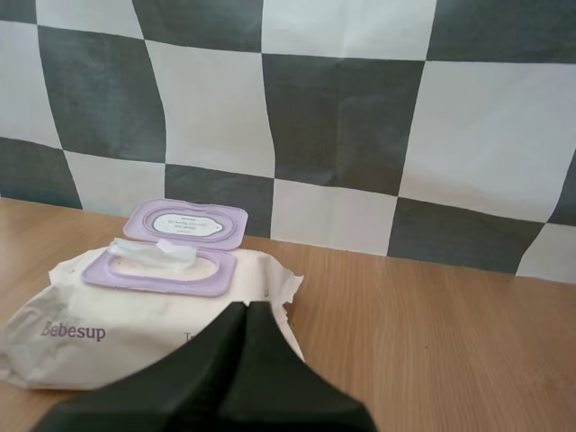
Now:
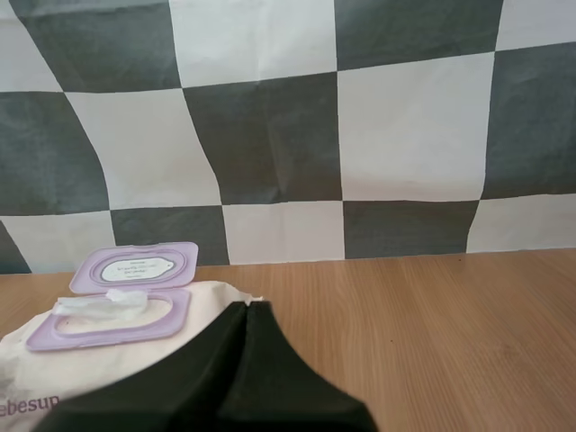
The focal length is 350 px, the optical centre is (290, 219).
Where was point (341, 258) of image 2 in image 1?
[383, 254]
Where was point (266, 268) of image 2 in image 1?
[306, 249]
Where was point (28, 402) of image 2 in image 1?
[77, 329]
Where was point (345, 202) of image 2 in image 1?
[400, 199]
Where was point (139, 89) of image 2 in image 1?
[219, 48]
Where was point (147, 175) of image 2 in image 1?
[207, 136]
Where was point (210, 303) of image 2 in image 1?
[254, 272]
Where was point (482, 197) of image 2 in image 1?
[549, 221]
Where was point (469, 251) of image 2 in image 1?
[519, 274]
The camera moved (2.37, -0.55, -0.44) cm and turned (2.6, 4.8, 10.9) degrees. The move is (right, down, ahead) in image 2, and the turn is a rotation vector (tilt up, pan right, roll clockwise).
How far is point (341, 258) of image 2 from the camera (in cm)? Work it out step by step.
Same point in image 1: (383, 254)
Lens distortion: small
Corrected for the turn = (383, 254) rotated by (-2.6, -4.8, -10.9) degrees = (359, 254)
Parallax in x = 359 - 341 = 18 px
Pixels from centre = 359 - 290 = 69 px
Depth = (focal length * move right - pixels from centre * move ahead) / parallax = (350 * 2.37 - 69 * (-0.44)) / 18 = (829.5 - (-30.36)) / 18 = 859.86 / 18 = 47.8 cm
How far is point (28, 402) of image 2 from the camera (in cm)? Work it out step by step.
Same point in image 1: (77, 329)
Lens distortion: small
Corrected for the turn = (77, 329) rotated by (-2.6, -4.8, -10.9) degrees = (59, 398)
Parallax in x = 59 - 28 = 31 px
Pixels from centre = 59 - 290 = -231 px
Depth = (focal length * move right - pixels from centre * move ahead) / parallax = (350 * 2.37 - (-231) * (-0.44)) / 31 = (829.5 - 101.64) / 31 = 727.86 / 31 = 23.5 cm
